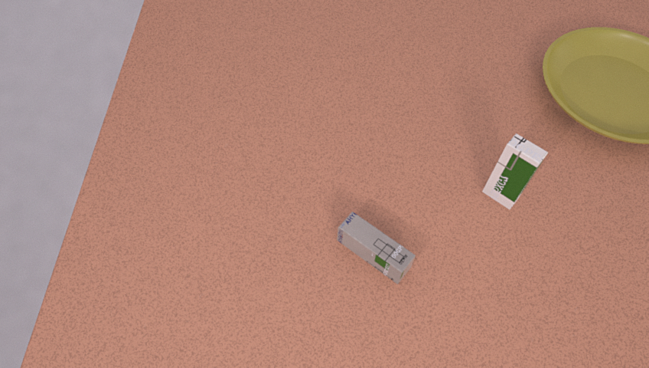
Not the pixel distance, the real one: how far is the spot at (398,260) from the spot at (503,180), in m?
Around 0.119m
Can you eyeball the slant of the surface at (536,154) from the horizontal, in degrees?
Around 0°
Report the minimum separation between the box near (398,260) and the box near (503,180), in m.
Around 0.104m
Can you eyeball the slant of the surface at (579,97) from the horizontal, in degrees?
Around 0°
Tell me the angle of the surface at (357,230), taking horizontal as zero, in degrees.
Around 0°
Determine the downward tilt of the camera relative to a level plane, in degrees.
Around 57°
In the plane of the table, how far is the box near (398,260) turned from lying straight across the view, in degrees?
Around 39°
